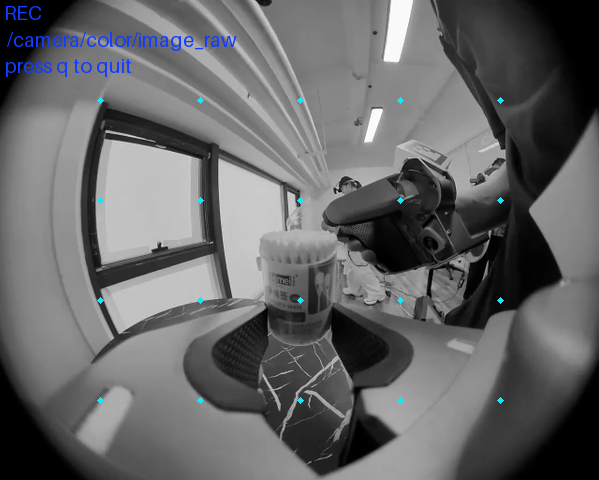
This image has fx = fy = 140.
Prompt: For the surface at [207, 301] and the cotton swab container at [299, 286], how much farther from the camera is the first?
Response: My estimate is 50.1 centimeters.

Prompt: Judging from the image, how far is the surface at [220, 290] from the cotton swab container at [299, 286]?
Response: I'd say 139.2 centimeters.

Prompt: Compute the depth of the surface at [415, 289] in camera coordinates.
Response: That's 163.7 centimeters.

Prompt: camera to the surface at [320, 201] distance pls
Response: Estimated at 429.1 centimeters.

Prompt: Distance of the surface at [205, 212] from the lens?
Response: 103.6 centimeters.

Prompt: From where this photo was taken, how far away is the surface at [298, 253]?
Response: Looks like 8.0 centimeters.

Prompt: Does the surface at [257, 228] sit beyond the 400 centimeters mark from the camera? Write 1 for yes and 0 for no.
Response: 0

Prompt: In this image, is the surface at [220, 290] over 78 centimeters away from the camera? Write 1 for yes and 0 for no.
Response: 1

